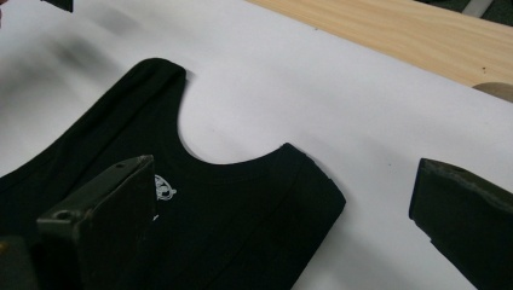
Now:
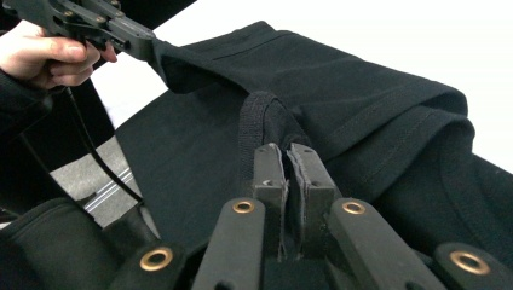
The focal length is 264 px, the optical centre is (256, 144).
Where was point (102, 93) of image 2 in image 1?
out of view
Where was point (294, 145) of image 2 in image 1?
moved
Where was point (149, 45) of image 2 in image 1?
moved
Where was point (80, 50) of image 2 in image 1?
out of view
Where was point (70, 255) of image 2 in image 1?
out of view
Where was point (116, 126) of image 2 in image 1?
out of view
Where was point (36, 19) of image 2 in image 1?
out of view
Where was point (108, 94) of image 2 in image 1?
out of view
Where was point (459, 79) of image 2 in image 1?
out of view
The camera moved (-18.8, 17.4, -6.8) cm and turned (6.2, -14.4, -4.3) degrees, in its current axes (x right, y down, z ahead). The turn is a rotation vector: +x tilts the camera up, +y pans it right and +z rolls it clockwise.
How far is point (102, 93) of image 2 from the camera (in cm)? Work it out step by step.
Match in image 1: out of view, so can't triangulate
Depth by eye ≈ 41.4 cm
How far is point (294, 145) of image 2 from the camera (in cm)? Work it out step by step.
Match in image 1: it moved, so can't triangulate
Depth by eye ≈ 11.0 cm
